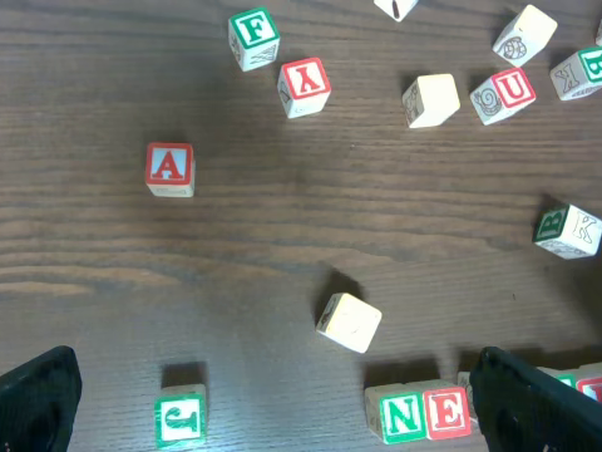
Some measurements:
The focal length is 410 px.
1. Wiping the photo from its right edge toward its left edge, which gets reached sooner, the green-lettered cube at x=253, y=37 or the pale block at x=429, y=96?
the pale block
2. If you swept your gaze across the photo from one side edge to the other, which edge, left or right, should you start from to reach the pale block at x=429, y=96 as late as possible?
left
